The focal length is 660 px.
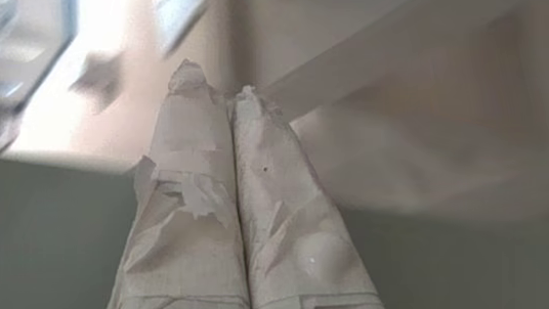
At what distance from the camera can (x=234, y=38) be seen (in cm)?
68.1

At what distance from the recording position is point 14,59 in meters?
1.120

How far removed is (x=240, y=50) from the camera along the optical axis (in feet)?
2.201

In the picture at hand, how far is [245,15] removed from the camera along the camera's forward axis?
2.202ft

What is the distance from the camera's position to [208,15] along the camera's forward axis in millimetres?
689

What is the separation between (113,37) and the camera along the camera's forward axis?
3.079ft

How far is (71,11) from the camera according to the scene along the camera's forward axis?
43.97 inches

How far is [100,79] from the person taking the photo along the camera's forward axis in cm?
95.2

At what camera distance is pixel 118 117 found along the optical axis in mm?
881
